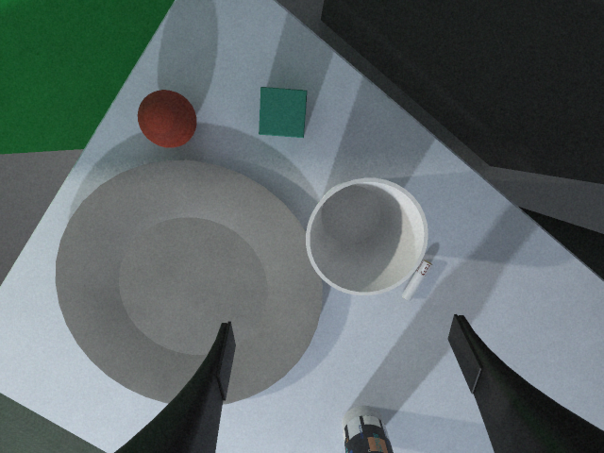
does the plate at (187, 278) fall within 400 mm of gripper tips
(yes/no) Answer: yes
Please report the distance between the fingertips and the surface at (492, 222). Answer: About 295 mm.
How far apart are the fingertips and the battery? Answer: Around 259 mm to the battery.
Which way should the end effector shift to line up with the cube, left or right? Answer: From what I can see, left.
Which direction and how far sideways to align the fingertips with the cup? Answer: It comes to 51 mm to the right.
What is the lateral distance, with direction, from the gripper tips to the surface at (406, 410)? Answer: My estimate is 106 mm to the right.
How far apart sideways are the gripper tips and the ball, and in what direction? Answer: 120 mm to the left to line up with the ball.
